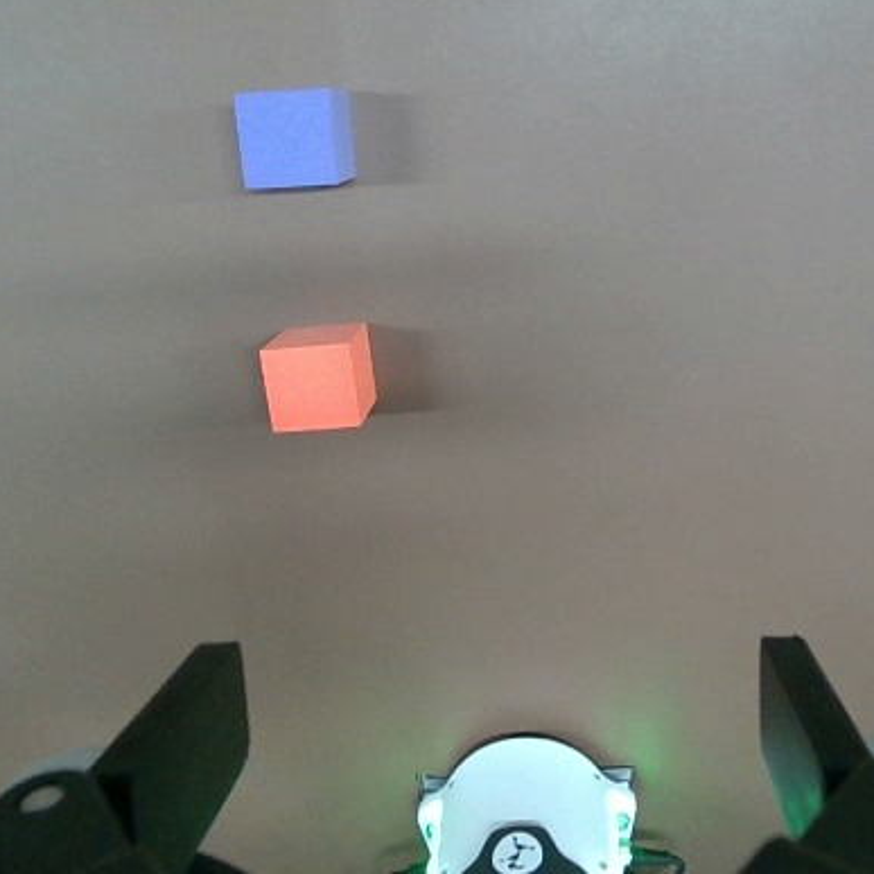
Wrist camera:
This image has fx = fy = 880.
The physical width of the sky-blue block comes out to 0.071m.
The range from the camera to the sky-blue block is 0.549m.
